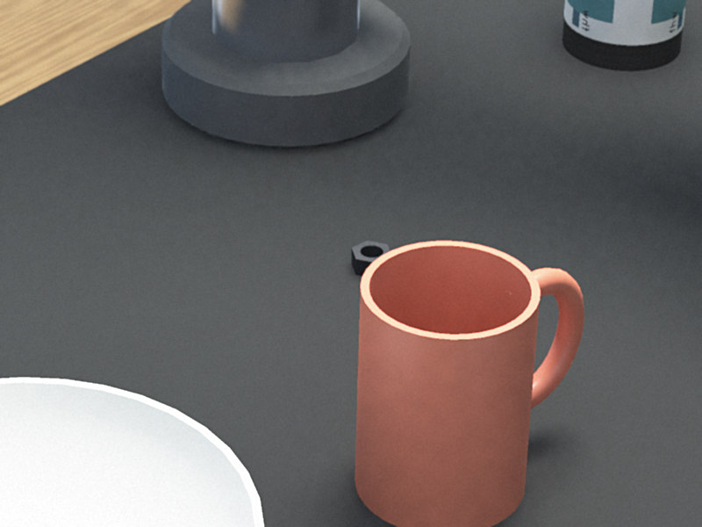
Can you tell me whether the mug at (454, 386) or the surface at (483, 237) is closer to the camera? Answer: mug at (454, 386)
Which of the surface at (354, 248) and the surface at (211, 517) is the camera farther from? Answer: surface at (354, 248)
Any idea how far the surface at (47, 465) is from the mug at (454, 386)? Report lengths in metres. Just the number. Answer: 0.159
How long would a straight line from the surface at (469, 426) to the surface at (211, 517) be? Report lengths in metres. Just the number. Answer: 0.098
